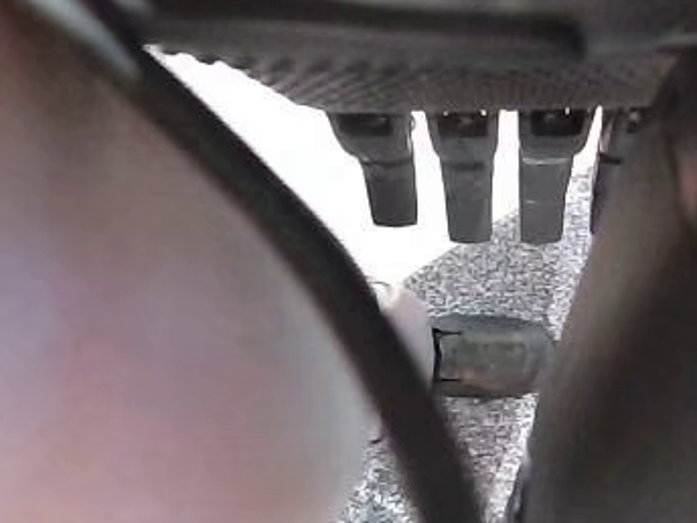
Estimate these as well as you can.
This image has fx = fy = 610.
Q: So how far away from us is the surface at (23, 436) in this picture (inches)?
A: It's about 3.3in away.
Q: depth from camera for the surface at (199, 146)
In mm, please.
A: It's roughly 69mm from the lens.
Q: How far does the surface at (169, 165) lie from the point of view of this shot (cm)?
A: 9.6cm from the camera.
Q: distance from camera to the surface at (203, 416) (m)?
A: The surface at (203, 416) sits about 0.105m away.
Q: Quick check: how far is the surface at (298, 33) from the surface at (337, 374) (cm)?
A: Straight line: 8.7cm.
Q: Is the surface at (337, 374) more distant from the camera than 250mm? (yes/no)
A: No
